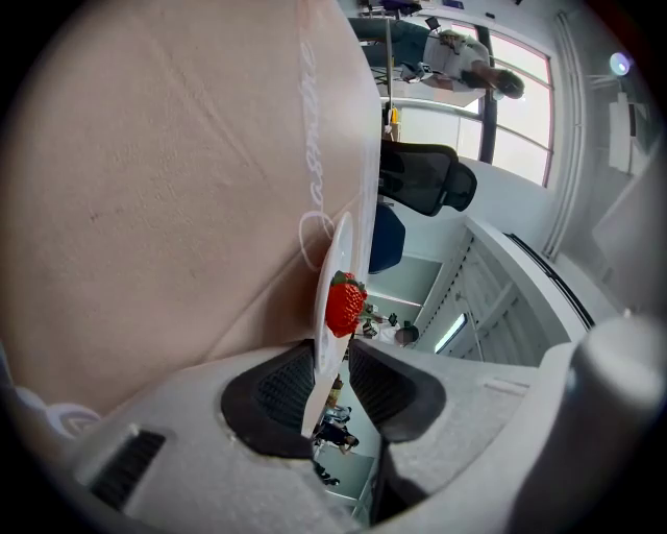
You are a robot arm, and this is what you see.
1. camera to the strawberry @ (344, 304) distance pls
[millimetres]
It's 123 mm away.
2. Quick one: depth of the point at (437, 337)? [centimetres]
About 349.0 cm from the camera.
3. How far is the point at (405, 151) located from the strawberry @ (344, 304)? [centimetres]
Somewhere around 88.0 cm.
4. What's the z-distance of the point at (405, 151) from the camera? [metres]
Estimated at 0.659 m.
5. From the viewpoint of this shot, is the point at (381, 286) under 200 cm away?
No.
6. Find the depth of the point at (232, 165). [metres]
0.044 m.
